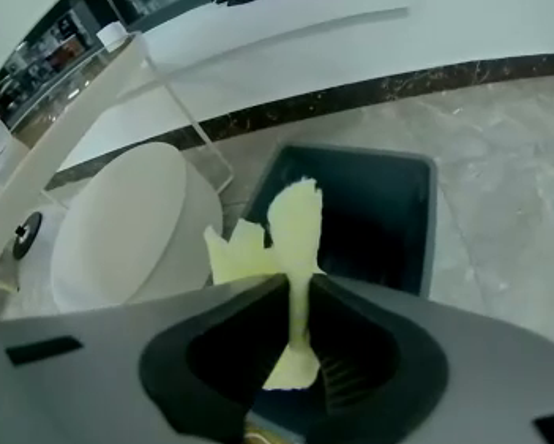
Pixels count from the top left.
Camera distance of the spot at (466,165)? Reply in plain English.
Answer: It's roughly 45.6 cm from the lens.
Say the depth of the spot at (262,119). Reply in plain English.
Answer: It's 70.9 cm away.
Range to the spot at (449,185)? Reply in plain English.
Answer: About 45.8 cm from the camera.
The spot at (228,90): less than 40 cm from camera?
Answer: no
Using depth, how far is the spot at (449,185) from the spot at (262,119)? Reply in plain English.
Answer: About 56.8 cm, straight-line.
